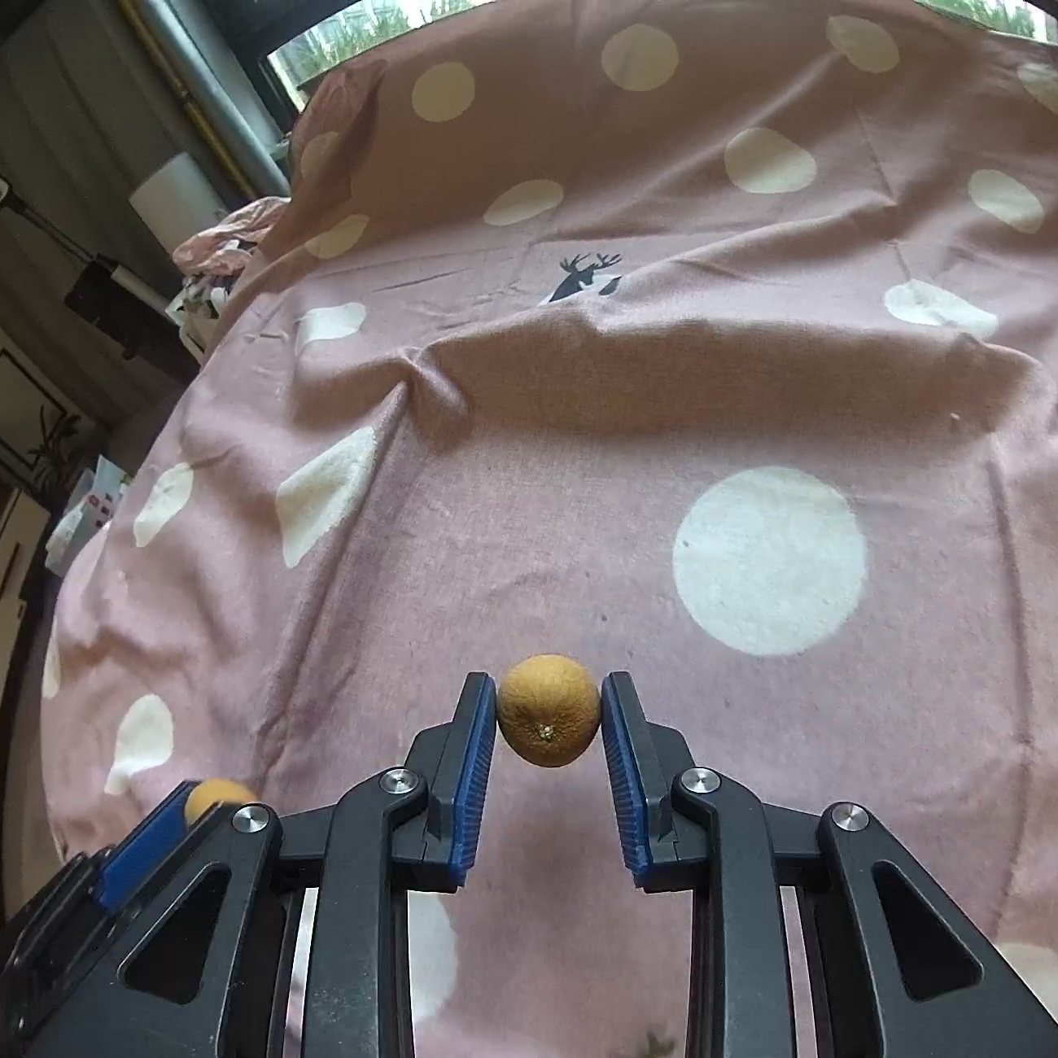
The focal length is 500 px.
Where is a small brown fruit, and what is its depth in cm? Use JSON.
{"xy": [546, 710], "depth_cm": 11.2}
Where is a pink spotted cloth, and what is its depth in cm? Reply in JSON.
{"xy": [754, 354], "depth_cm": 17.0}
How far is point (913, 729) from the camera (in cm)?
11.4
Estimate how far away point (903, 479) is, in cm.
15.0
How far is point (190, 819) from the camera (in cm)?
10.7
